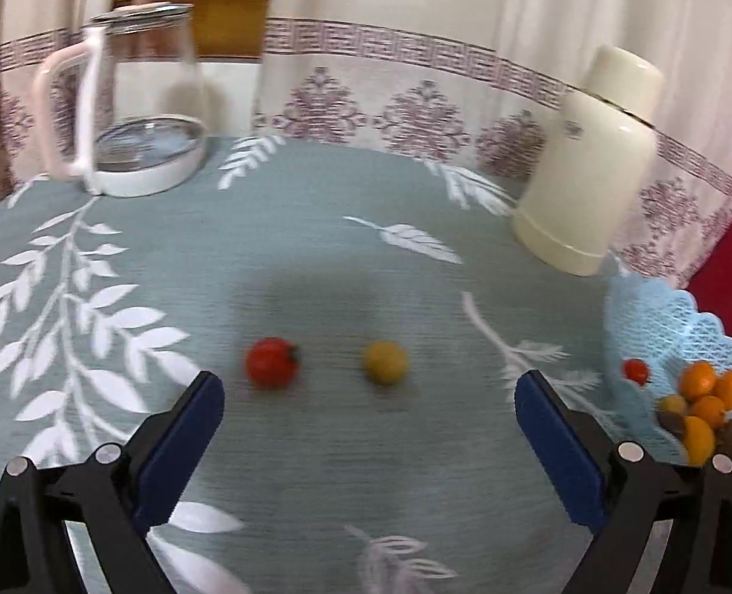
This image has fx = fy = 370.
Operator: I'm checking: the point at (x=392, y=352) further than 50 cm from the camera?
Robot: No.
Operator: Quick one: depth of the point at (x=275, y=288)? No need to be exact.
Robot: 26 cm.
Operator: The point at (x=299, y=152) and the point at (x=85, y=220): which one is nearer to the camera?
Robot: The point at (x=85, y=220).
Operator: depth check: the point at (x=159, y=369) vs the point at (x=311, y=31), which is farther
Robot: The point at (x=311, y=31).
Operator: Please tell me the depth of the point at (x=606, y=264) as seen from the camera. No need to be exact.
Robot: 39 cm.
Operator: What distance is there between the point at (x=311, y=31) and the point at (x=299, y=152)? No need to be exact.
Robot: 17 cm.
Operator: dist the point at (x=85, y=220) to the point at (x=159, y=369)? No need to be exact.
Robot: 19 cm.
